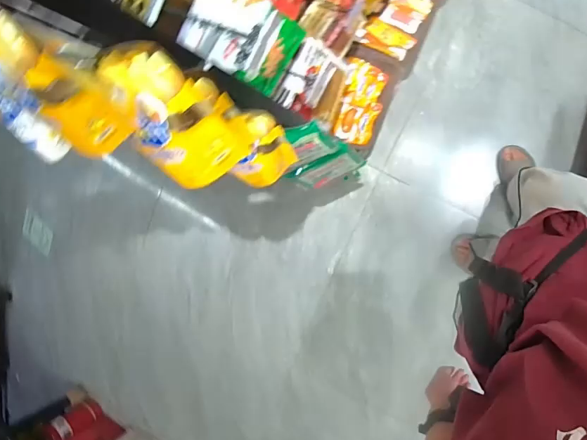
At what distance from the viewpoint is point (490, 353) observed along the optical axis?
45.7cm

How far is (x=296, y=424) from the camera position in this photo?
1.554m

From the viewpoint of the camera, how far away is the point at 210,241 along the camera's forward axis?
1.619 m

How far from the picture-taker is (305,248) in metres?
1.499

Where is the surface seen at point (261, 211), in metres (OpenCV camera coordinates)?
(-0.114, -0.031, 1.538)

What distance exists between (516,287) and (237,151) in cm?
36.1

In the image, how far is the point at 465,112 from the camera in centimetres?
128.0

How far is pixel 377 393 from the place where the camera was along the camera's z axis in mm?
1448

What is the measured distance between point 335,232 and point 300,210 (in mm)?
148

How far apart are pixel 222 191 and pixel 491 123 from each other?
962 millimetres

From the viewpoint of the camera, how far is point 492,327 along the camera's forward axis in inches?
19.02

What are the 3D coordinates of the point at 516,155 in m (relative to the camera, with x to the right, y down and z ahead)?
(0.680, -0.208, 1.194)

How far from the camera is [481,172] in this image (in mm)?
1270

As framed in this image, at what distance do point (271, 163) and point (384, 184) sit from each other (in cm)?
85.5

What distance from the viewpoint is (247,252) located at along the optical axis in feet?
5.158

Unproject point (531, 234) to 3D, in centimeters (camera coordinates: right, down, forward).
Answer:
(32.2, 2.0, 52.5)
